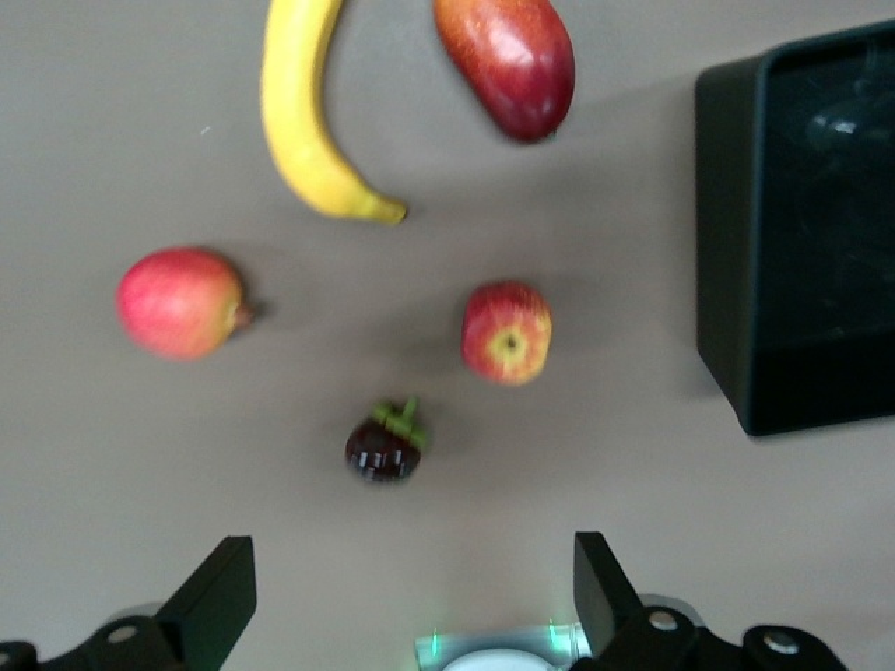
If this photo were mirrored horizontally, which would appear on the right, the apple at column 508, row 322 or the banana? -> the banana
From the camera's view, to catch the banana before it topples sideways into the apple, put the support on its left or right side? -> right
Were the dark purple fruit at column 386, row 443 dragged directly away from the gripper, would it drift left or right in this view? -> left
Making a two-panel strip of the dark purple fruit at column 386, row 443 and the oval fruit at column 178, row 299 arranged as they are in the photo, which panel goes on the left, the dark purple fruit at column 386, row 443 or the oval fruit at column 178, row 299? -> the oval fruit
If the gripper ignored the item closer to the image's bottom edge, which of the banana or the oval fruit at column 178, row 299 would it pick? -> the banana
